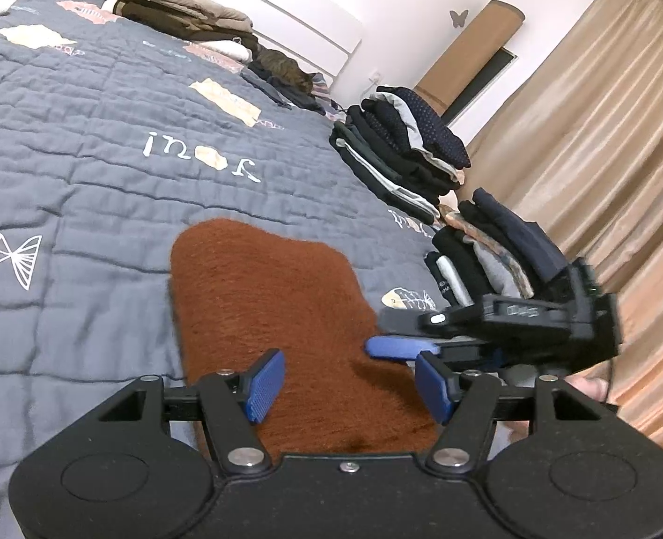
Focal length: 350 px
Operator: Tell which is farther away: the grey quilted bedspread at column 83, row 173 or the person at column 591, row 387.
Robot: The grey quilted bedspread is further.
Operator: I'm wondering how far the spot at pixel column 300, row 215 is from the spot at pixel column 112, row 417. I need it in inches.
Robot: Somewhere around 18.9 in.
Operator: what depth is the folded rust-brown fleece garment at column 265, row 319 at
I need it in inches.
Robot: About 8.6 in.
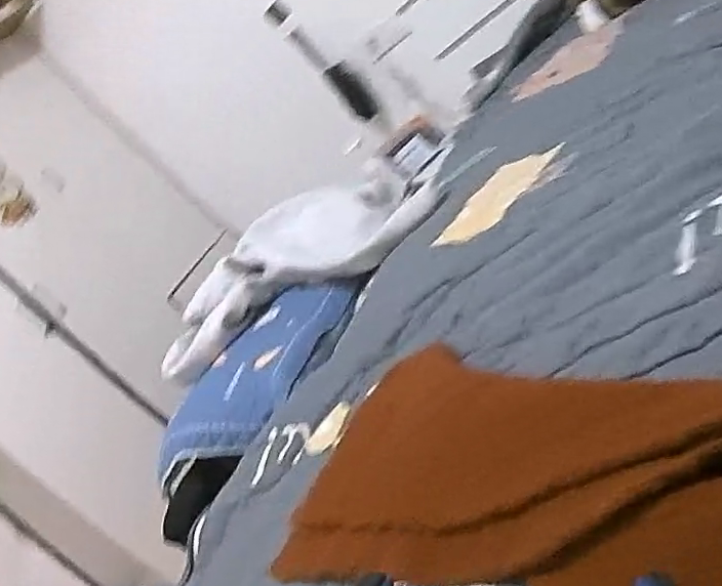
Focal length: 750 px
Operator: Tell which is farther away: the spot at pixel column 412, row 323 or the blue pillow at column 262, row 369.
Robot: The blue pillow at column 262, row 369 is further.
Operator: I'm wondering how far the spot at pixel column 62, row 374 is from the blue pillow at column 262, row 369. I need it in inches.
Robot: Somewhere around 47.0 in.
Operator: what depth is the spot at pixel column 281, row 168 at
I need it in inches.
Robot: About 97.5 in.
